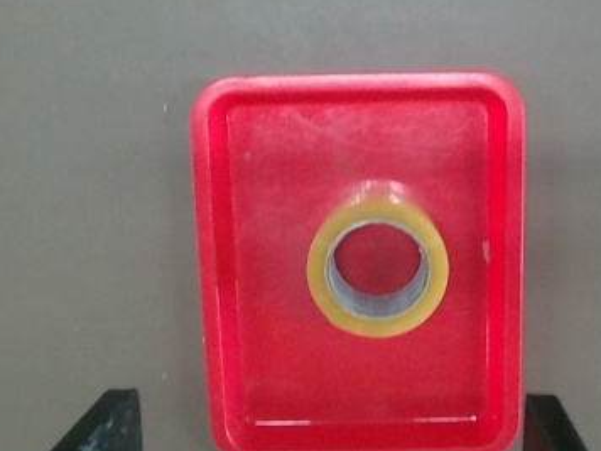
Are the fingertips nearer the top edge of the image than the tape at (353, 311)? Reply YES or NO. NO
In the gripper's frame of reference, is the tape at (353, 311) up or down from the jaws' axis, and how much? 0.094 meters down
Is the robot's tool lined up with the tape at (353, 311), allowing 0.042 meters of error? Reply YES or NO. NO
